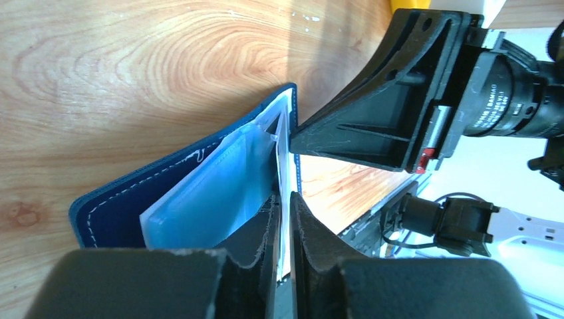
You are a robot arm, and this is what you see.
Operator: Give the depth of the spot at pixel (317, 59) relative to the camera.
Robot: 22.0 cm
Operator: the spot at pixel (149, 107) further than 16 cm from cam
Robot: nope
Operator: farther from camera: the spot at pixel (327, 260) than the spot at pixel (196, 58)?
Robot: nope
